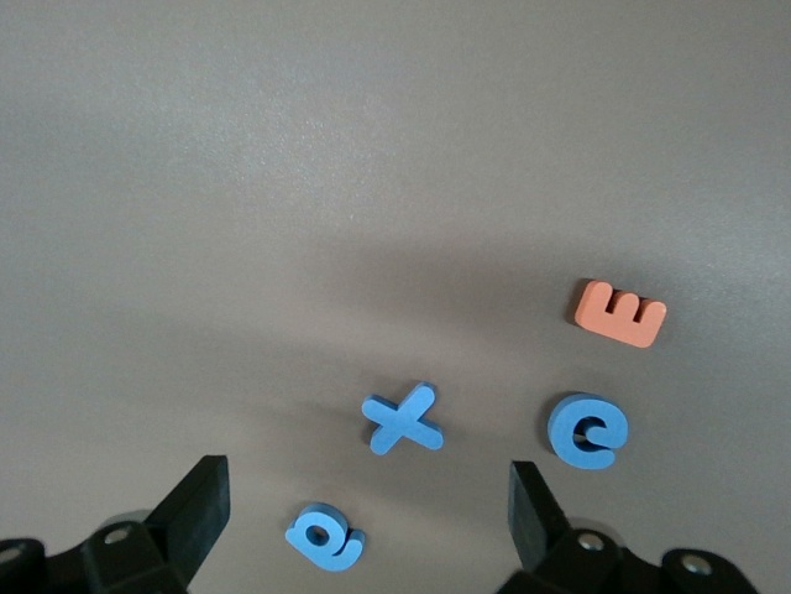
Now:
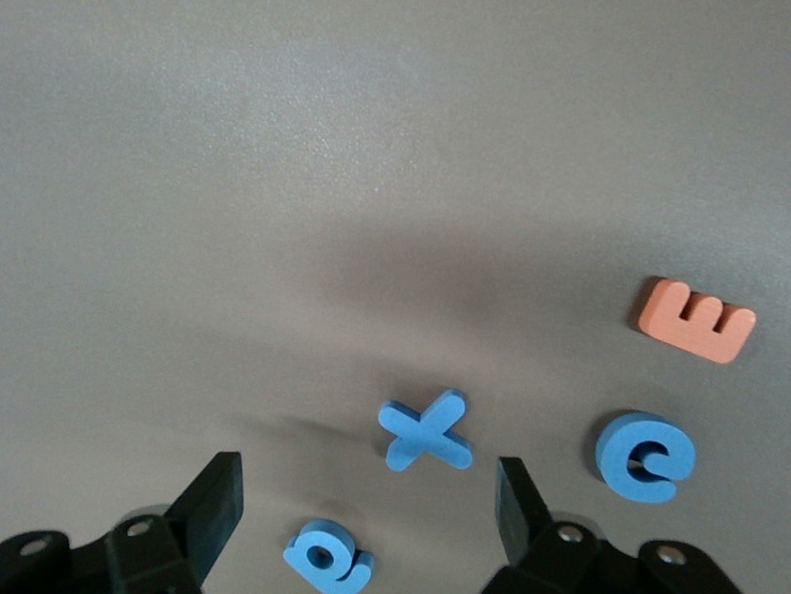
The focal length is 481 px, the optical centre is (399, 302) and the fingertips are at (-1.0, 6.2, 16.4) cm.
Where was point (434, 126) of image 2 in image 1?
[396, 164]
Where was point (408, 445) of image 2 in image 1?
[389, 432]
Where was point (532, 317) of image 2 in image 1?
[486, 317]
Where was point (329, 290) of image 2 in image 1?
[315, 303]
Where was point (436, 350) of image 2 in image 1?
[408, 349]
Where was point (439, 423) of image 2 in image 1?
[413, 411]
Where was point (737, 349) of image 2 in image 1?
[654, 335]
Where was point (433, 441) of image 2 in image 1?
[409, 427]
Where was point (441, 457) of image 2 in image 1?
[417, 440]
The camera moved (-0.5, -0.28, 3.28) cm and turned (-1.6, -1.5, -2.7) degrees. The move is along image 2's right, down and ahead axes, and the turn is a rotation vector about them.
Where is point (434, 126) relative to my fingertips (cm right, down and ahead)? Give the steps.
Same point in image 1: (396, 164)
Lens distortion: small
Without the rotation = (396, 164) rotated by (1.6, 1.5, 2.7) degrees = (415, 150)
Parallax in y = 150 − 126 = 24 px
Pixels from centre = 150 − 302 = -152 px
Depth = (focal length × move down − pixels from centre × move ahead) / parallax = (481 × (-0.28) − (-152) × 3.28) / 24 = (-134.68 − (-498.56)) / 24 = 363.88 / 24 = 15.2 cm
Right of the camera = (x − centre x) × depth / focal length = (434 − 399) × 15.2 / 481 = 1.1 cm
Down from the camera = (y − centre y) × depth / focal length = (126 − 302) × 15.2 / 481 = -5.6 cm
From the fingertips = (right, down, depth) − fingertips = (1.1, -5.6, 15.2) − (-1.0, 6.2, 16.4) = (2.1, -11.8, -1.2) cm
Would closing now pinch that exact spot? no
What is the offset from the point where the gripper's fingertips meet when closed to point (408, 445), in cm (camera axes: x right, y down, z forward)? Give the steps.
Same point in image 1: (389, 432)
Lens distortion: small
Without the rotation = (389, 432) rotated by (1.6, 1.5, 2.7) degrees = (396, 417)
Parallax in y = 417 − 445 = -28 px
Pixels from centre = 417 − 302 = 115 px
Depth = (focal length × move down − pixels from centre × move ahead) / parallax = (481 × (-0.28) − 115 × 3.28) / (-28) = (-134.68 − 377.2) / (-28) = -511.88 / (-28) = 18.3 cm
Right of the camera = (x − centre x) × depth / focal length = (408 − 399) × 18.3 / 481 = 0.3 cm
Down from the camera = (y − centre y) × depth / focal length = (445 − 302) × 18.3 / 481 = 5.4 cm
From the fingertips = (right, down, depth) − fingertips = (0.3, 5.4, 18.3) − (-1.0, 6.2, 16.4) = (1.3, -0.8, 1.9) cm
Would closing now pinch that exact spot? no
